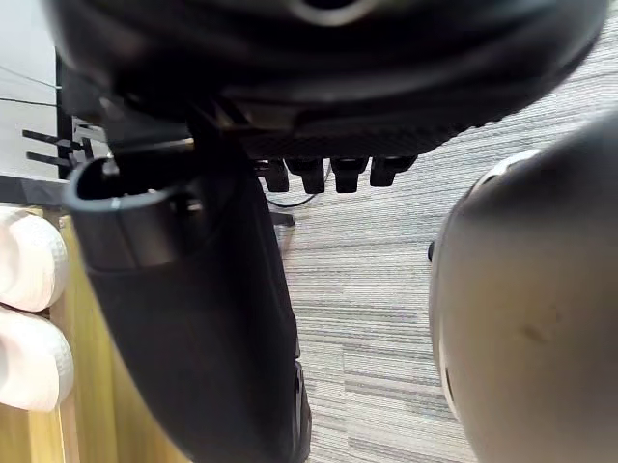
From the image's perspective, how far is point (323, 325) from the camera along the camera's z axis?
651 millimetres

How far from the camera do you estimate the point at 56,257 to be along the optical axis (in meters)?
0.251

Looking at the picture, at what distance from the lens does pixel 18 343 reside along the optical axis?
24.7 cm

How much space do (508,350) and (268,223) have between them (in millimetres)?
98

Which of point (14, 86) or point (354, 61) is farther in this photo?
point (14, 86)

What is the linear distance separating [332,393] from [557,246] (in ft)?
2.123

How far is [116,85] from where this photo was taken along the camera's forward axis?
45mm

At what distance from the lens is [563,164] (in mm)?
98

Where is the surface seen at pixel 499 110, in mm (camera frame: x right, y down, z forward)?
(34, -22, 53)

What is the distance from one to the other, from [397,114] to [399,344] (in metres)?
0.601

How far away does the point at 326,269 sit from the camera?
649mm

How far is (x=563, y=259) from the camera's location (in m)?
0.091

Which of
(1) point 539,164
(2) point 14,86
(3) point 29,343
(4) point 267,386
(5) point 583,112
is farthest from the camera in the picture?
(2) point 14,86

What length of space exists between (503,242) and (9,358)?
412 mm

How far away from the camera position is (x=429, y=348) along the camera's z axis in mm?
557

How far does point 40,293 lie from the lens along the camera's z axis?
24.6cm

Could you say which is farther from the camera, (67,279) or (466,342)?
(67,279)

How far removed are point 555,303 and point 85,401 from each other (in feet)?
1.335

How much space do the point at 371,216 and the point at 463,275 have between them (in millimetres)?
480

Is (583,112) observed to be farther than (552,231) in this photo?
Yes

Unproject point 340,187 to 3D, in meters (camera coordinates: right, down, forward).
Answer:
(0.011, -0.020, 0.124)

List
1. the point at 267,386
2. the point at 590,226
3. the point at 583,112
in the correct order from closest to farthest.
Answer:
the point at 267,386 < the point at 590,226 < the point at 583,112

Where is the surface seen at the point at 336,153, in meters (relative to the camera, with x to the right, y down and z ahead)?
(0.005, -0.020, 0.071)
